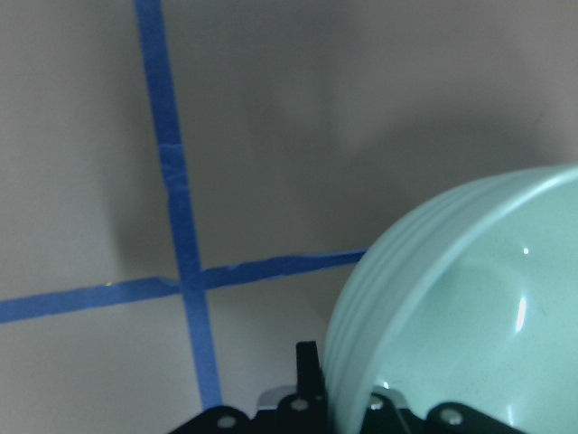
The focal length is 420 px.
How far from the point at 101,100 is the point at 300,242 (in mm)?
99

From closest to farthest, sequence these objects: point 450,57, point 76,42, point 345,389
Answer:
point 345,389, point 76,42, point 450,57

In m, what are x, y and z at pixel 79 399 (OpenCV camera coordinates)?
(-0.093, 0.079, 0.184)

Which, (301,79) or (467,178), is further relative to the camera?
(467,178)

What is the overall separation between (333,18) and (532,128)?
10.9 centimetres

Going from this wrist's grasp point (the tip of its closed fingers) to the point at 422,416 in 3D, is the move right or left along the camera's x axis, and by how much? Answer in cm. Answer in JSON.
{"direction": "right", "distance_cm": 4.4}

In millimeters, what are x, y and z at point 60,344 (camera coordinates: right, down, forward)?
(-98, 53, 177)

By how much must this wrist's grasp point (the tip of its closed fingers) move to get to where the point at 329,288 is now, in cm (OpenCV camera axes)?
(0.5, -2.5, 3.4)

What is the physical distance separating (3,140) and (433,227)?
158 mm

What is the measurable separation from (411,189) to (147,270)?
123 mm

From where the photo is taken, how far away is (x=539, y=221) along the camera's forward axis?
0.522 ft

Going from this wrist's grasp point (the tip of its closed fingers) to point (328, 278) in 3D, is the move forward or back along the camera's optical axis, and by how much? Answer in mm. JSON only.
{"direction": "forward", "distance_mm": 32}

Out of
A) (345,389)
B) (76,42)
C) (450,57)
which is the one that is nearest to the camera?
(345,389)

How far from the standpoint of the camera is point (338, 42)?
0.568 feet

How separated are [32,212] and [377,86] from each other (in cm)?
15.0

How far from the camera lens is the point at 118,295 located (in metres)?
0.177

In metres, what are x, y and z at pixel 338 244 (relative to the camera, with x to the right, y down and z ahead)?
(0.021, 0.012, 0.191)

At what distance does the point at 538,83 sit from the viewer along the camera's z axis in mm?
194

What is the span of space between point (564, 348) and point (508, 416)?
0.123 ft

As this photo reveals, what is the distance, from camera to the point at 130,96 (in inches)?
6.41

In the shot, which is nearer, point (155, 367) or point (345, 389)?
point (345, 389)

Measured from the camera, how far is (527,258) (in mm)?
172

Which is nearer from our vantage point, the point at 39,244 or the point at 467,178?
the point at 39,244

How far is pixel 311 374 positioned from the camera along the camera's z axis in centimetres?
13.3

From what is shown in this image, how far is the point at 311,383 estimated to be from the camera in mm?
126

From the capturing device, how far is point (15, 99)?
0.155 meters

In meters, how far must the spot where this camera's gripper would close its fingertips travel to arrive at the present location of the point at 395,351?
0.034
